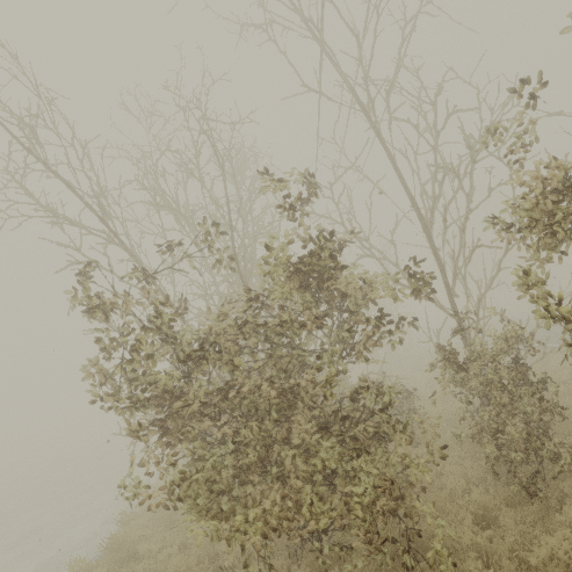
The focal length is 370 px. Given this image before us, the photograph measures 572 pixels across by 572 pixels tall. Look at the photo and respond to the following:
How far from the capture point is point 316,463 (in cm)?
458

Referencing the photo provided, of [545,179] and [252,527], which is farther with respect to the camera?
[252,527]

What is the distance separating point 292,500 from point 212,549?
3.96 meters

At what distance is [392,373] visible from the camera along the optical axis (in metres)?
20.5

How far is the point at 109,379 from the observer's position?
506 cm

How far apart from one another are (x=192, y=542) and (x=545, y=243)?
9.09 meters

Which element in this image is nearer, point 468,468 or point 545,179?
point 545,179

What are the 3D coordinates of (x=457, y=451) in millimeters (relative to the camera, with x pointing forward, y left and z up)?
(7752, -3821, -3699)

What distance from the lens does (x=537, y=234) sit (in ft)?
11.3

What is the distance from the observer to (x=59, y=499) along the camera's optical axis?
1959cm

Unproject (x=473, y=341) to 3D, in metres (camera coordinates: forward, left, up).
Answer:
(6.73, -3.55, -1.07)

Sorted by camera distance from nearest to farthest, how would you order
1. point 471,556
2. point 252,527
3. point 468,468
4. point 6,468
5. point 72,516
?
point 252,527 < point 471,556 < point 468,468 < point 72,516 < point 6,468

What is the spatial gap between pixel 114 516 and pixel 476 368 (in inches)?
535

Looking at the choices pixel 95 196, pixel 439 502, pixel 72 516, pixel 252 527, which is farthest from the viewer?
pixel 72 516

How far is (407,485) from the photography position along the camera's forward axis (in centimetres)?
496

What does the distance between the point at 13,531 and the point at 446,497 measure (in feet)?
63.9

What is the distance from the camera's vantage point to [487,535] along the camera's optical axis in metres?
5.11

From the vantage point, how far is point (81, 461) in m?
29.9

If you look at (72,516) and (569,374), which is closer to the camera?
(569,374)

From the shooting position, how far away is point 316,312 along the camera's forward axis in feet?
16.2

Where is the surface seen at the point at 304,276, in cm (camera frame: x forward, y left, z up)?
(467, -25, 10)
